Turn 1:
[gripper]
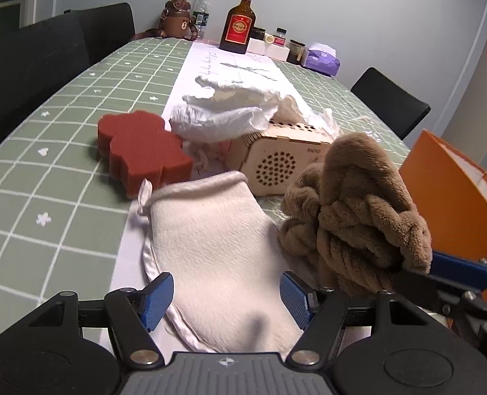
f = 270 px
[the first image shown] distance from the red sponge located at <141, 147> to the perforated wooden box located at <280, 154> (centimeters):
13.4
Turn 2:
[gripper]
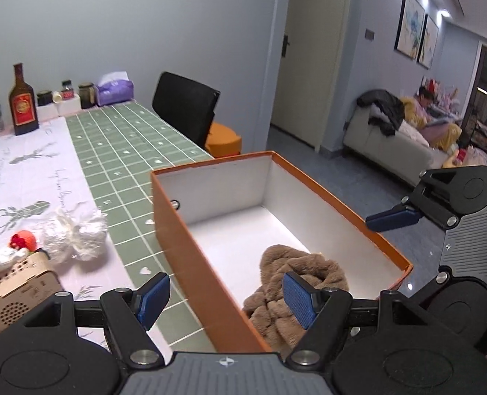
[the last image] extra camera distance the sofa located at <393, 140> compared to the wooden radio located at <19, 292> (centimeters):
192.9
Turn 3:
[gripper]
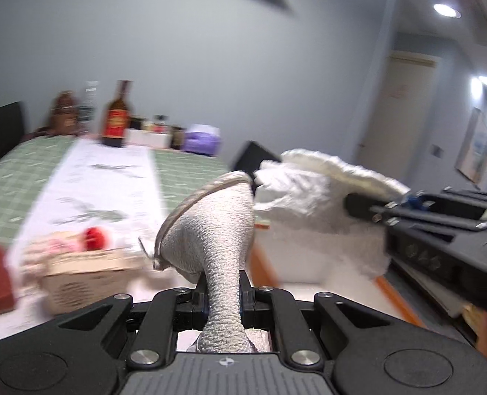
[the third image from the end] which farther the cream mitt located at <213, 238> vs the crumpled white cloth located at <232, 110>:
crumpled white cloth
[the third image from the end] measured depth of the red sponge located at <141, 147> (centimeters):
24.5
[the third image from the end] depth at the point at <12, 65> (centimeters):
27.3
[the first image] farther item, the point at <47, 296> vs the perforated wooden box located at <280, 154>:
perforated wooden box located at <280, 154>
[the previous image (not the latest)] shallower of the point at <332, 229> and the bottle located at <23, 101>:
point at <332, 229>
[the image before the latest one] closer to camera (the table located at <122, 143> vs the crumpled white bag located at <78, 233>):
crumpled white bag
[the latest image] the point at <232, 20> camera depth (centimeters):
103.7
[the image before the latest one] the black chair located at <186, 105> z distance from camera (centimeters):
82.7
